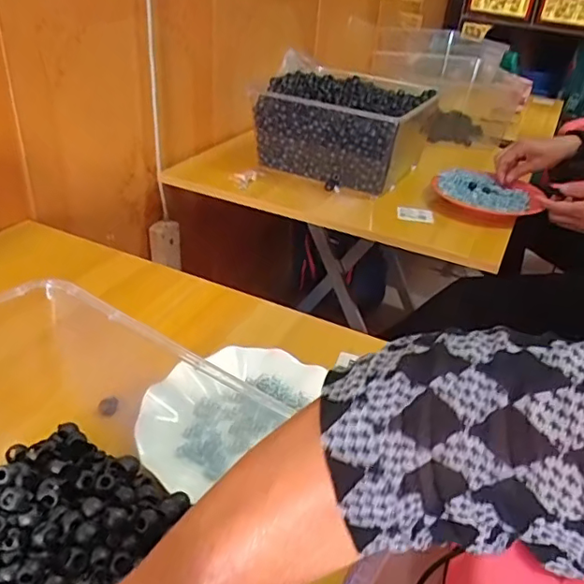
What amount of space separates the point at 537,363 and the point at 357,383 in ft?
0.24

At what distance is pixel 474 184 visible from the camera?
3.329ft

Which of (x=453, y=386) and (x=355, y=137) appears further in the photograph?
(x=355, y=137)

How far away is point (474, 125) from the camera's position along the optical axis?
4.925ft

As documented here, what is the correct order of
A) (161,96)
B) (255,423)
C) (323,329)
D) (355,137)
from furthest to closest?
(161,96) → (355,137) → (323,329) → (255,423)

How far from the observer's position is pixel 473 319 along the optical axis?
1.18 meters

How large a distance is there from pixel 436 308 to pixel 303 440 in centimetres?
102.8

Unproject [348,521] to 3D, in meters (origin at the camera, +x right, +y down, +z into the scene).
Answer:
(0.023, 0.092, 0.222)

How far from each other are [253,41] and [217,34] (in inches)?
3.51

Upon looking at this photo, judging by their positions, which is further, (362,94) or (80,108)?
(362,94)

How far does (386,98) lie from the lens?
1.12 meters

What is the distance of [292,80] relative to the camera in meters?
1.04

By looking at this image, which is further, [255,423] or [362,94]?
[362,94]

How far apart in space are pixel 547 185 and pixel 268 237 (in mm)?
662

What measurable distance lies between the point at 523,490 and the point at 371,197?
0.81 metres

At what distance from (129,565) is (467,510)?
0.23 metres

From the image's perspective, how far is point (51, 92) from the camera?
0.77 meters

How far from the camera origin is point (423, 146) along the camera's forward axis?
1.34 meters

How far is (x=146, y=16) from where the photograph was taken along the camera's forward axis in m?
0.85

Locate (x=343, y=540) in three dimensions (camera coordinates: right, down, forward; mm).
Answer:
(21, 102, 228)

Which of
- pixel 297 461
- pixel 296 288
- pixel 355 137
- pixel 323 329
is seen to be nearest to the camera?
pixel 297 461

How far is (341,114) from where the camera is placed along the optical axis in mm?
925

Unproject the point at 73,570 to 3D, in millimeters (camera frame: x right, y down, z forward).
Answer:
(-135, 172, 346)
